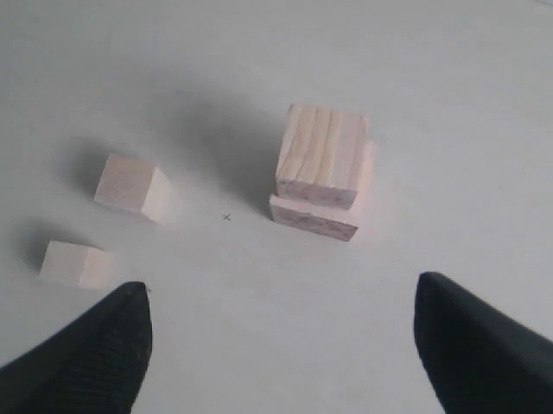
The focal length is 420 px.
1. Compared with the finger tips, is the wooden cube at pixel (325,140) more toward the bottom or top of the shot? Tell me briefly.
The wooden cube at pixel (325,140) is nearer the top of the shot than the finger tips.
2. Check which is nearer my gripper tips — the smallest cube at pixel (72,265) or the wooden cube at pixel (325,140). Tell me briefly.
The nearer one: the wooden cube.
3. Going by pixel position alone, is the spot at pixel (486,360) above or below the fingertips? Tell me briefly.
In the image, the spot at pixel (486,360) is below the fingertips.
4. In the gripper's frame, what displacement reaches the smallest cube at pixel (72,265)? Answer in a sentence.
The gripper should go 18.6 cm left, 12.9 cm down and 24.8 cm forward.
